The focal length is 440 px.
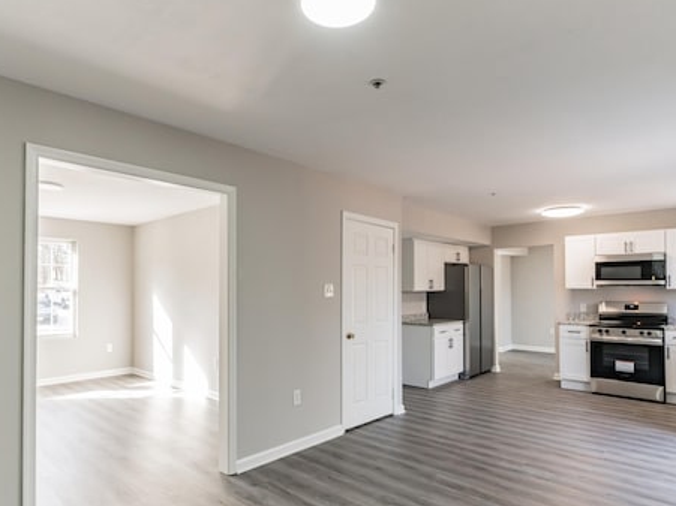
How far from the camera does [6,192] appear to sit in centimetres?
227

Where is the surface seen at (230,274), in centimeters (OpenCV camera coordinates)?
(-84, 17, 336)

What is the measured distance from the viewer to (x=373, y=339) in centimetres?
482

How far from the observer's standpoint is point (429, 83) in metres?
2.47

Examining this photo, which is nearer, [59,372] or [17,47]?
[17,47]

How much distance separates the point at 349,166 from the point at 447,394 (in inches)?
142

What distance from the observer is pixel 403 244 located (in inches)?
261

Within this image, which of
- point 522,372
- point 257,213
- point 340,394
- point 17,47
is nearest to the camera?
point 17,47

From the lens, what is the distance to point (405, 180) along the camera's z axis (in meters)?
4.62

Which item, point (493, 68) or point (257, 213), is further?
point (257, 213)

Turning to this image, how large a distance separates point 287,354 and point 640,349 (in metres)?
4.94

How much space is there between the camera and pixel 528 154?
12.4 feet

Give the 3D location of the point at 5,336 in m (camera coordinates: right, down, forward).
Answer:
(-1.77, 0.44, 2.22)

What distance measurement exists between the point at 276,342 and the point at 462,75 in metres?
2.43

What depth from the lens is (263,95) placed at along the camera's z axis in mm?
2607

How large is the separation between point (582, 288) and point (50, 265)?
8198 millimetres

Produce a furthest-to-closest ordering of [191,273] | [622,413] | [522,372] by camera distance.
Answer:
[522,372] > [191,273] > [622,413]

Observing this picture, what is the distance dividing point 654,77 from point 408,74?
4.28 feet

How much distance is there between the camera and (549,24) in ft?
6.43

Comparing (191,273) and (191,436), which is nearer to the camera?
(191,436)

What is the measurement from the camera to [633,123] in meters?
3.12

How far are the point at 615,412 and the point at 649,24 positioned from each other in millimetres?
4776

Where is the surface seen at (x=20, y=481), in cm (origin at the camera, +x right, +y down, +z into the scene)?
(-171, 123, 220)
